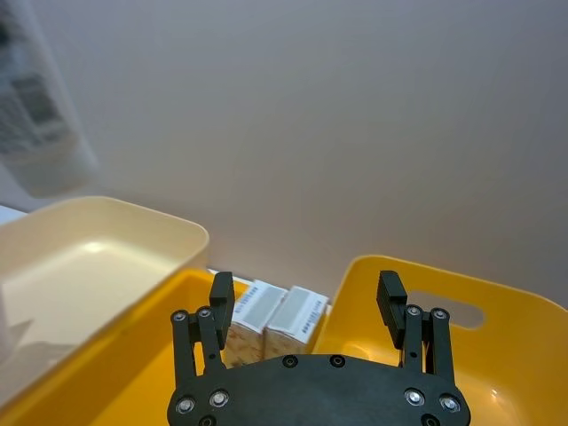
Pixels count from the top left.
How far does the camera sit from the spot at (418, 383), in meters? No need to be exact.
I'd say 0.11 m.
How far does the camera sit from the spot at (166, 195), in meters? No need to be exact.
I'd say 0.51 m.
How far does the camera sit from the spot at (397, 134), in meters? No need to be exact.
I'd say 0.36 m.
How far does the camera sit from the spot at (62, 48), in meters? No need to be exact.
I'd say 0.48 m.
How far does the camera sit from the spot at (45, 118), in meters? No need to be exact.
I'd say 0.19 m.
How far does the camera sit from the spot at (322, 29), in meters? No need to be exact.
I'd say 0.35 m.
